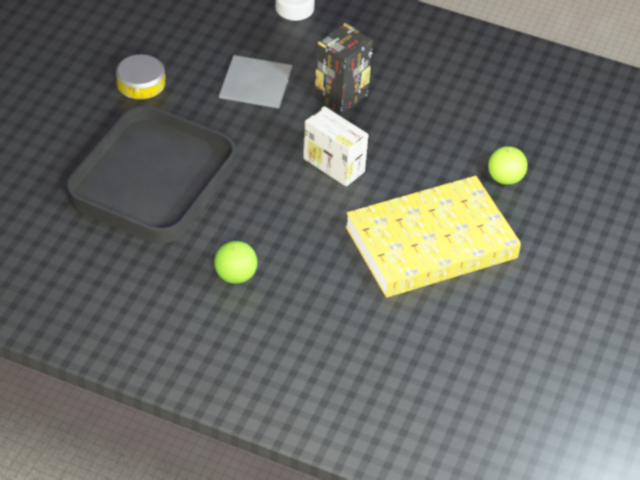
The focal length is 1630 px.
the can at 140,76 camera depth ... 2.84 m
viewer distance to the point at 589,174 ... 2.78 m
the book at 432,236 depth (from camera) ... 2.62 m
the box at 335,146 depth (from camera) ... 2.69 m
